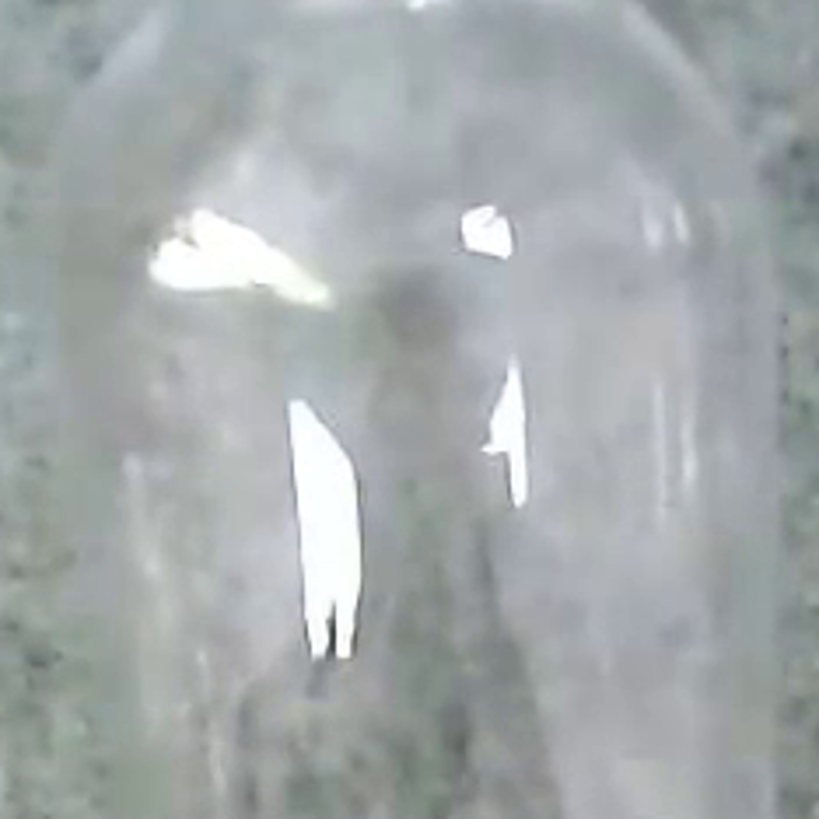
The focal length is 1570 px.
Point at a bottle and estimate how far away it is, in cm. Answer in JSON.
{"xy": [418, 288], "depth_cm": 10.1}
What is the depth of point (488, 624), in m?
0.107
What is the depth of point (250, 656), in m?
0.110
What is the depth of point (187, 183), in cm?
10.1
